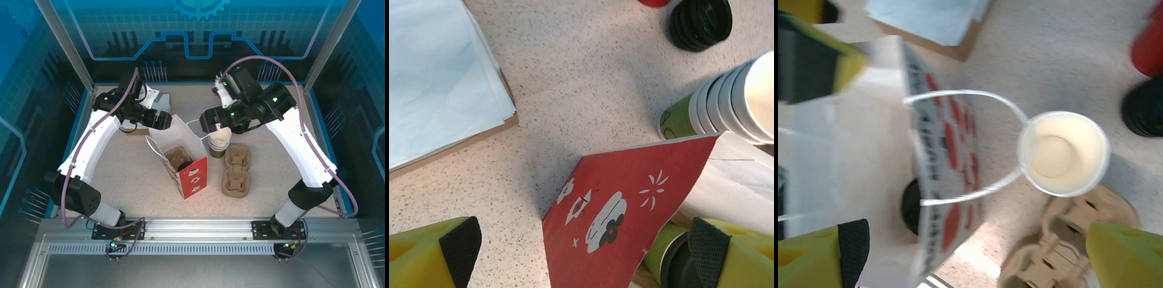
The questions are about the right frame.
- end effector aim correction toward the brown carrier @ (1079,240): Right by 15 cm; down by 19 cm
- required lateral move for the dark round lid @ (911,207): Left
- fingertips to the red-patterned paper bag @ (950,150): 16 cm
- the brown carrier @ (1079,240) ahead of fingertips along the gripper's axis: 17 cm
